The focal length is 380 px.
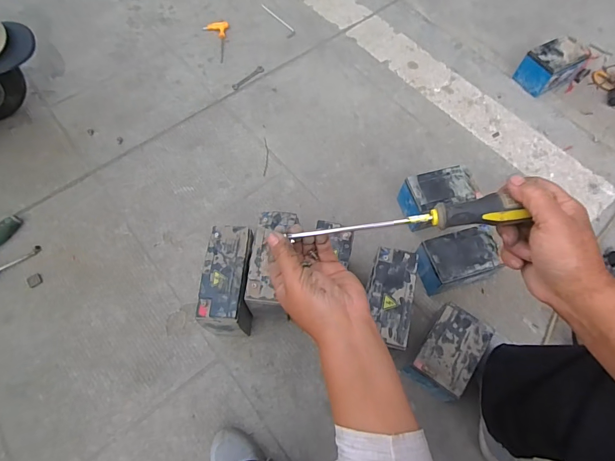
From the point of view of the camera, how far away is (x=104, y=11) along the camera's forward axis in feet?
4.32

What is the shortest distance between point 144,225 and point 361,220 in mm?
533

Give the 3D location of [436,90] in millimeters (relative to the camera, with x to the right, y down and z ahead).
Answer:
(393, -425, 1145)

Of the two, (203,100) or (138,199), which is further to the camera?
(203,100)

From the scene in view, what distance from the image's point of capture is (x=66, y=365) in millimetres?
785

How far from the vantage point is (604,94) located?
3.772ft

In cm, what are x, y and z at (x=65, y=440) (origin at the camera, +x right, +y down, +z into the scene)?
(-46.7, 40.5, 72.7)

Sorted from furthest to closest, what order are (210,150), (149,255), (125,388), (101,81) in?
(101,81), (210,150), (149,255), (125,388)

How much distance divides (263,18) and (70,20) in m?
0.66

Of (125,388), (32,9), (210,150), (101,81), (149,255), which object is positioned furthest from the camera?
(32,9)

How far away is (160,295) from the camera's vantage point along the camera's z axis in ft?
2.78

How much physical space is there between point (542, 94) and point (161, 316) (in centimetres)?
124.2

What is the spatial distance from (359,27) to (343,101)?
1.163ft

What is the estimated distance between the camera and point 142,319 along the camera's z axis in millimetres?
823

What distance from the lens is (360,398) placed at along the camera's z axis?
0.32 meters

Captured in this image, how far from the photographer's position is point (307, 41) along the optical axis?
1.26 metres

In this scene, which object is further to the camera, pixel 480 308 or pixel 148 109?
pixel 148 109

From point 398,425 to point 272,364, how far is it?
19.92 inches

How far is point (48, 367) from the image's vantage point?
0.78m

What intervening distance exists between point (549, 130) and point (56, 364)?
4.522 feet

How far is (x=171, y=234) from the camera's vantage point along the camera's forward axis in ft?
2.99

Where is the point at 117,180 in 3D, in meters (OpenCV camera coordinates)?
(-0.496, -0.129, 0.983)

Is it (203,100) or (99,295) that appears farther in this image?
(203,100)
